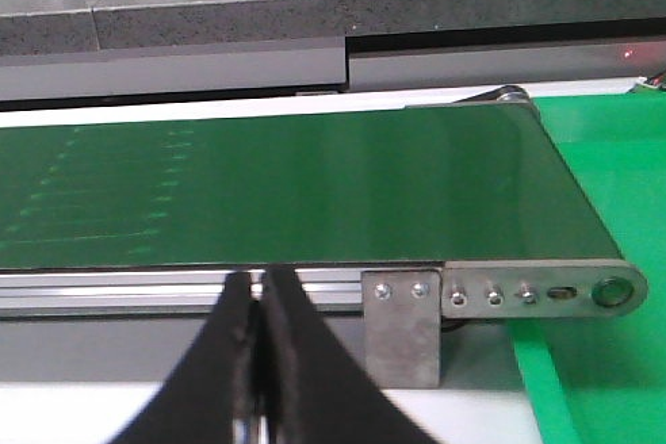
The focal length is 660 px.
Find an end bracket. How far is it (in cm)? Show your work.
Location: (404, 326)
Opposite edges: (366, 328), (440, 328)
Size in pixels = 440 − 366 = 74 px
Real size ≈ 3.3 cm
Distance from the camera = focal length × real size ÷ size in pixels = 660 × 3.3 ÷ 74 = 29.4 cm
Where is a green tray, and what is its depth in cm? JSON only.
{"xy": [611, 395], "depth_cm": 30.0}
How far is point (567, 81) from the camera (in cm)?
58.8
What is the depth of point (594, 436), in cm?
28.4
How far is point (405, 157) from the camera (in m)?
0.367
